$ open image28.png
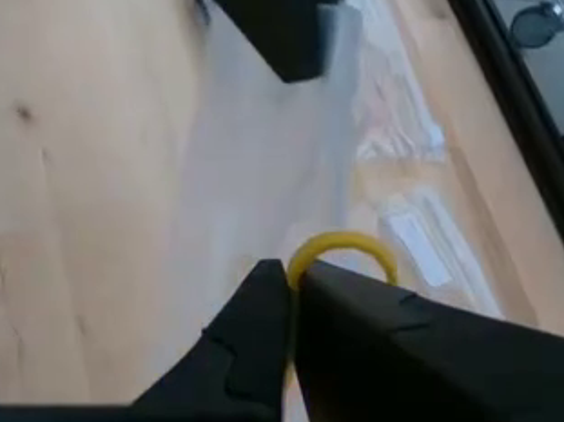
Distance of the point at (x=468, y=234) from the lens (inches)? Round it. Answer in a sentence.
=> I'd estimate 14 in.
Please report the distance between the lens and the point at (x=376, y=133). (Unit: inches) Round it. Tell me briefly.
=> Estimated at 14 in.
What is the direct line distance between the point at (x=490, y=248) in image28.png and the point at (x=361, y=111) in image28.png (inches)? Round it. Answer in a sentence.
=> The distance is about 4 in.
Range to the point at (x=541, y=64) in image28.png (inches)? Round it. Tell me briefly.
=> Maybe 69 in.
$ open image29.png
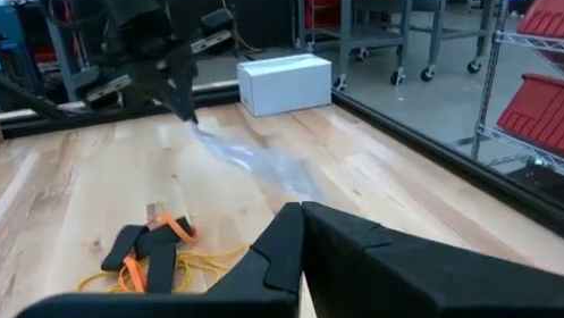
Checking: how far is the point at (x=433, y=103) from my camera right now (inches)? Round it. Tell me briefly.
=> Close to 113 in.
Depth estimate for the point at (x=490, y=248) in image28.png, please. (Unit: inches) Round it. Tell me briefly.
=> Roughly 14 in.
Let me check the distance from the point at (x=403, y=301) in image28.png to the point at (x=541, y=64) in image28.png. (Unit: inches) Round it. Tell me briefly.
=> About 74 in, straight-line.
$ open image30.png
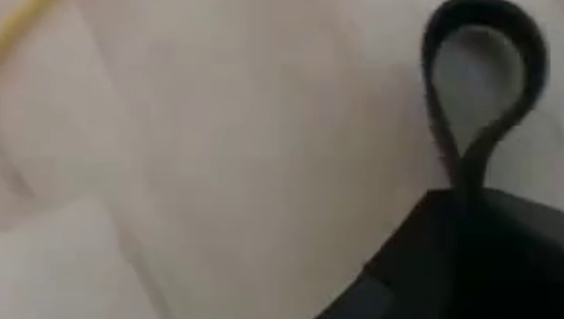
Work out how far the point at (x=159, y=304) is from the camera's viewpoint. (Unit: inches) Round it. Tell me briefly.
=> Maybe 5 in.
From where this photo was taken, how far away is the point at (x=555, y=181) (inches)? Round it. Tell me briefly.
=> Looks like 4 in.
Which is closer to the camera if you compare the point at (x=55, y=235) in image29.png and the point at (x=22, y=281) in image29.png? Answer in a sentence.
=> The point at (x=22, y=281) in image29.png is closer to the camera.
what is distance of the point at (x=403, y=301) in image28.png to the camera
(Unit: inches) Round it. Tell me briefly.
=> 3 in from the camera.
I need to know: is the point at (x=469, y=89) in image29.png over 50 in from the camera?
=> Yes.
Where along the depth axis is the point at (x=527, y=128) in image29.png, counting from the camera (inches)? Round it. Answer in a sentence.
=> It's about 51 in away.
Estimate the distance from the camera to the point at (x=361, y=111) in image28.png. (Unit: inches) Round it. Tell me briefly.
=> 14 in from the camera.
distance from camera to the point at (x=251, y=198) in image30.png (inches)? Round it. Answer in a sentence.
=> I'd estimate 5 in.
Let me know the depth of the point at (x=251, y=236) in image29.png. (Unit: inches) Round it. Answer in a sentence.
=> The point at (x=251, y=236) in image29.png sits about 14 in away.
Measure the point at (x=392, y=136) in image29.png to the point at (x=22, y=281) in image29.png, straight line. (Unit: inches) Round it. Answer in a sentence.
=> My estimate is 19 in.
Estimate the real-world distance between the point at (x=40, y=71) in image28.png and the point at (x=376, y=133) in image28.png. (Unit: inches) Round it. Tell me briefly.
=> Around 8 in, point to point.
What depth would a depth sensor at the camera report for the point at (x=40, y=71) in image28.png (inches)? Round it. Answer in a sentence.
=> I'd say 11 in.
